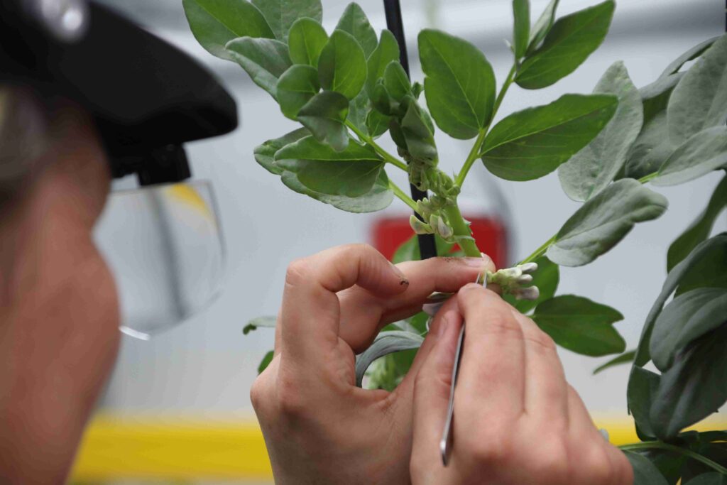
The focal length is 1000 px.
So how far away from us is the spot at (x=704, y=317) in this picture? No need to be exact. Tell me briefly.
Maybe 48 cm.
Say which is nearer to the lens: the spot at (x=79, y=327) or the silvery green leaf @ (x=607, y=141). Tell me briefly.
the silvery green leaf @ (x=607, y=141)
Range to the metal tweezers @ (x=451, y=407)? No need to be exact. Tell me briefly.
43 cm from the camera.
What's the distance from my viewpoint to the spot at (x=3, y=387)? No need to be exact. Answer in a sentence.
That's 62 cm.
